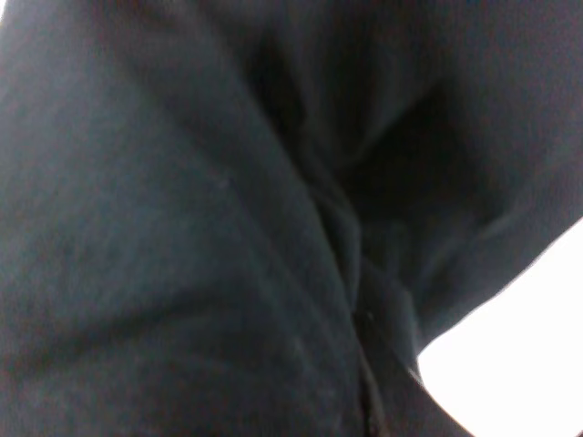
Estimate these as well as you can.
Tell me the distance from the camera to point (531,388). Reply in plain English.
Answer:
Maybe 28.2 centimeters.
Can you estimate how far point (563,343) is from point (544,350)? Reply in plain English.
Answer:
roughly 1.1 centimeters
Give me the range from the camera to point (553,339). Reply in plain English.
Answer:
Looks like 27.4 centimeters.
Let me know the depth of point (563,343). Reply in plain English.
Answer:
Roughly 27.8 centimeters from the viewpoint.
In the actual world, point (514,414) is how far from point (572,418)? Reply in plain English.
Answer:
Best guess: 3.7 centimeters.
Tell me how far into the scene point (572,418) sits, measured from the camera. Reply in plain English.
Answer:
Around 29.5 centimeters.
